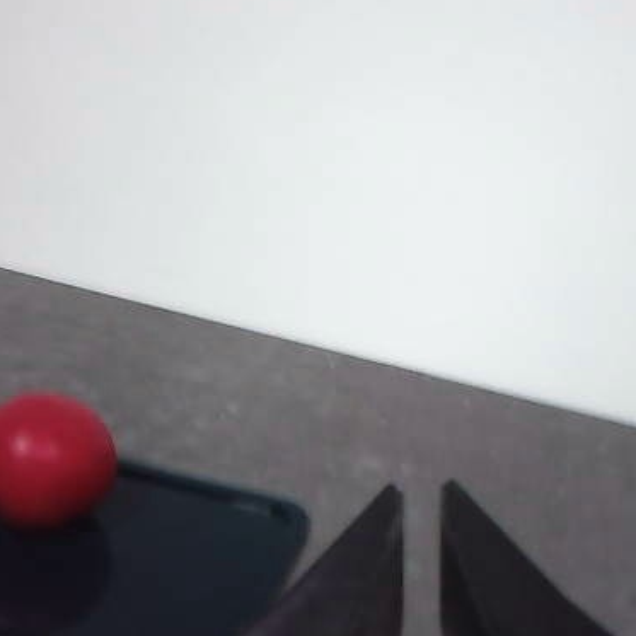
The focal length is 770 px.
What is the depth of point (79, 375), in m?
0.635
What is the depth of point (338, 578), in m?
0.091
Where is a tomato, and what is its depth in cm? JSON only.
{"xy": [41, 450], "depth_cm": 42.5}
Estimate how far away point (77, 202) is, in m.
0.778
